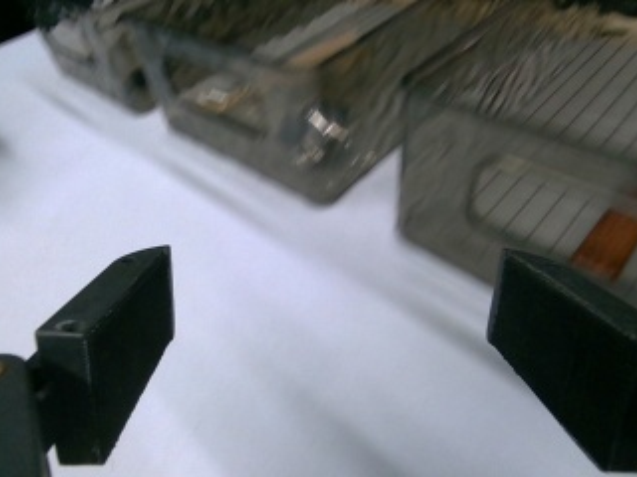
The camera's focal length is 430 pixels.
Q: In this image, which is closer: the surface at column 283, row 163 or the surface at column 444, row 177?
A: the surface at column 444, row 177
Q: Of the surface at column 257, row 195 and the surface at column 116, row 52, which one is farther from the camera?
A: the surface at column 116, row 52
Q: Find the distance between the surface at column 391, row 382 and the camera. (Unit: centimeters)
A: 16.2 centimetres
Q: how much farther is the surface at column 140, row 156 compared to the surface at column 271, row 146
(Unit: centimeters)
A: 6.2 centimetres
